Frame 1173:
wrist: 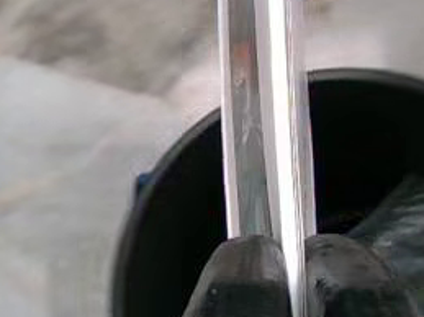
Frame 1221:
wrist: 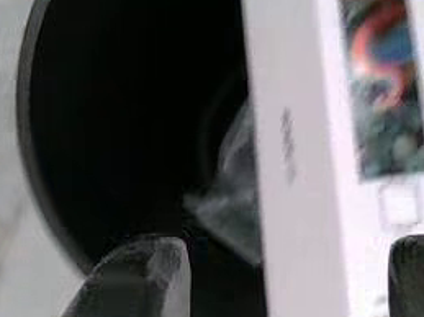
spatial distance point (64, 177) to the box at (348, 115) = 18 centimeters
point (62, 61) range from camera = 41 centimeters
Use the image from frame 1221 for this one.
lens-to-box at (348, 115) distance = 33 centimeters
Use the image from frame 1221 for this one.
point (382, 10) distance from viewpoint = 33 centimeters
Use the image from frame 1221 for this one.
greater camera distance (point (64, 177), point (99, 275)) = point (64, 177)
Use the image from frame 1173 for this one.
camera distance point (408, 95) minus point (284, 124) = 35 centimeters
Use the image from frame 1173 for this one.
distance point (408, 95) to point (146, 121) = 42 centimeters
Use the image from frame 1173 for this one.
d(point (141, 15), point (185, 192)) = 44 centimeters
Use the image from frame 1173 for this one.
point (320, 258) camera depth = 8 centimeters
